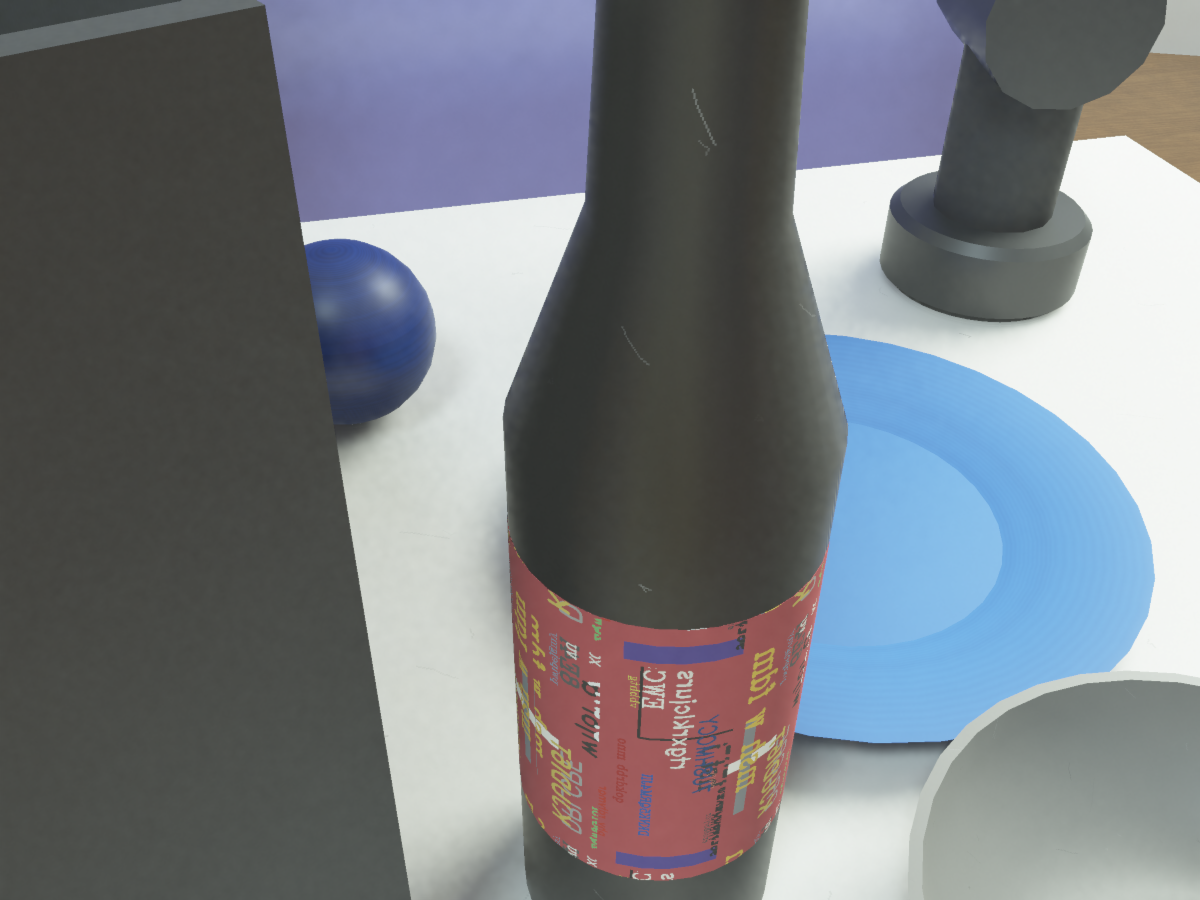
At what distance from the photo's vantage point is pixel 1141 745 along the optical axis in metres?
0.29

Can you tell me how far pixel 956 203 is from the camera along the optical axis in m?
0.48

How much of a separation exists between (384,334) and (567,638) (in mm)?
211

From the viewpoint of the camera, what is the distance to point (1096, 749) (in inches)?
11.44

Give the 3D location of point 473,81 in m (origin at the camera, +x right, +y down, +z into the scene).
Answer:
(-0.072, -0.210, 0.651)

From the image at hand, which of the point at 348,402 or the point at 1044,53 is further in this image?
the point at 1044,53

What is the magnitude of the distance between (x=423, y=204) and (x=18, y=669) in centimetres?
58.1

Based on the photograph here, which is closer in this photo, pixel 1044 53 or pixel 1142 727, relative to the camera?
pixel 1142 727

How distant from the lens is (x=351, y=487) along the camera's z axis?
397 millimetres

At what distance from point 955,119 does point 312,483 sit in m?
0.40

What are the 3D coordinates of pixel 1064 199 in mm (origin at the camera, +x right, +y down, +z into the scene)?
(205, -110, 504)

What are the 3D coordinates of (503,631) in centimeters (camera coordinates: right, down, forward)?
(-2.9, 5.5, 34.4)

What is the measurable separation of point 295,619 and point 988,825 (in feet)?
0.63

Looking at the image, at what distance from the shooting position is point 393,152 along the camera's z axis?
26.13 inches

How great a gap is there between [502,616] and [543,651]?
14.2cm

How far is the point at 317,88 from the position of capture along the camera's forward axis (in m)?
0.63

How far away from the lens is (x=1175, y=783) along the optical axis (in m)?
0.29

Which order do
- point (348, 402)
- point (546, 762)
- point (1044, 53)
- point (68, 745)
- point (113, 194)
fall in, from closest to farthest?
point (113, 194)
point (68, 745)
point (546, 762)
point (348, 402)
point (1044, 53)

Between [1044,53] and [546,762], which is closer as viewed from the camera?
[546,762]

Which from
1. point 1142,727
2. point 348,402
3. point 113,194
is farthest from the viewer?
point 348,402

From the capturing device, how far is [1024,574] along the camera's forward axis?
0.36 m

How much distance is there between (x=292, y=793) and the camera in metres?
0.18
